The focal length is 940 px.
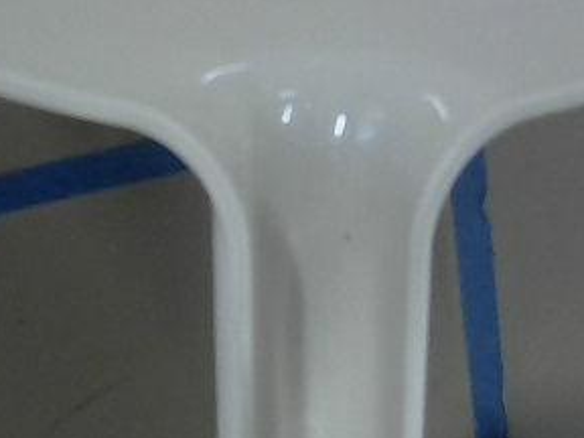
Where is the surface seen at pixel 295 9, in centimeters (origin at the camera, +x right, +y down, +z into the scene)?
(0.0, -3.5, 16.0)

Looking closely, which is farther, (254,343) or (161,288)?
(161,288)

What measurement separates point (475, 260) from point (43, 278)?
11.1 centimetres

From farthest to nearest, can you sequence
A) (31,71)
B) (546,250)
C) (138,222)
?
1. (546,250)
2. (138,222)
3. (31,71)

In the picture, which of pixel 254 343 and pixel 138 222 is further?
pixel 138 222

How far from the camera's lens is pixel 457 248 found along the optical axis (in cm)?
24.6

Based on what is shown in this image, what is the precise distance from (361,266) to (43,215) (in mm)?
106

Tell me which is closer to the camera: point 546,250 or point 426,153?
point 426,153

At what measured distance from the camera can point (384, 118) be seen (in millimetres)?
151

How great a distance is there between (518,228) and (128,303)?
10.2 cm

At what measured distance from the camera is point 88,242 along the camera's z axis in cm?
22.9

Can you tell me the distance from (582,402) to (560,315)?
2.8cm

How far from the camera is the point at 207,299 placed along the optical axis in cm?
23.8

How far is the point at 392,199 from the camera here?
14.8 cm

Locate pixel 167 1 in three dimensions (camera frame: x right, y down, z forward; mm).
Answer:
(-21, -36, 158)

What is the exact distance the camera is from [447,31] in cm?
15.7

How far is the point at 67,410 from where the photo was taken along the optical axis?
24.0cm

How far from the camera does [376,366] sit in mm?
146

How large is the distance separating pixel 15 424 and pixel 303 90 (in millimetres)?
136

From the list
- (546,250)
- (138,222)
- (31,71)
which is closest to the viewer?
(31,71)

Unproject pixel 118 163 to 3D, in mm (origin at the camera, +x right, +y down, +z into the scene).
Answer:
(-42, -13, 225)

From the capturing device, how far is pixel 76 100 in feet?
0.460
